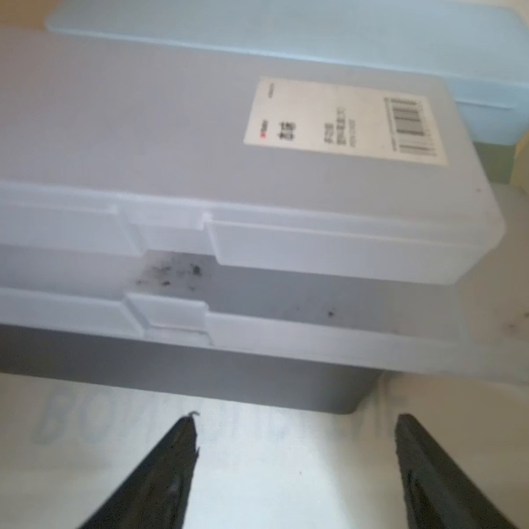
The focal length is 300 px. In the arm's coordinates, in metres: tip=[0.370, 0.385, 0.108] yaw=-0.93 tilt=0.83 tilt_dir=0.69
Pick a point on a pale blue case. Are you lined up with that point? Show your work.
Pale blue case: at (337, 41)
Where the gripper would land, going straight down: (306, 411)
Error right in the picture ~ 0.016 m
Error up in the picture ~ 0.134 m
Picture right, in the arm's axes = (cos(yaw), sin(yaw)) = (cos(-0.93), sin(-0.93)) = (0.598, -0.802)
Picture up, in the arm's axes = (-sin(yaw), cos(yaw)) = (0.802, 0.598)
Move = error right * picture right + error up * picture up = 0.016 * (0.598, -0.802) + 0.134 * (0.802, 0.598) = (0.117, 0.067) m
Target = tip + move = (0.370, 0.385) + (0.117, 0.067) = (0.487, 0.452) m
Length of the move = sqrt(0.117**2 + 0.067**2) = 0.135 m
Lined up (within 0.02 m)? 0.135 >= 0.02, so no
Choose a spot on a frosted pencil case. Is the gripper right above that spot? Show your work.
Frosted pencil case: at (177, 151)
Where the gripper would land, going straight down: (306, 411)
Error right in the picture ~ -0.032 m
Error up in the picture ~ 0.070 m
Picture right, in the arm's axes = (cos(yaw), sin(yaw)) = (cos(-0.93), sin(-0.93)) = (0.598, -0.802)
Picture up, in the arm's axes = (-sin(yaw), cos(yaw)) = (0.802, 0.598)
Move = error right * picture right + error up * picture up = -0.032 * (0.598, -0.802) + 0.070 * (0.802, 0.598) = (0.037, 0.068) m
Target = tip + move = (0.370, 0.385) + (0.037, 0.068) = (0.407, 0.453) m
Length of the move = sqrt(0.037**2 + 0.068**2) = 0.077 m
Lined up (within 0.02 m)? 0.077 >= 0.02, so no
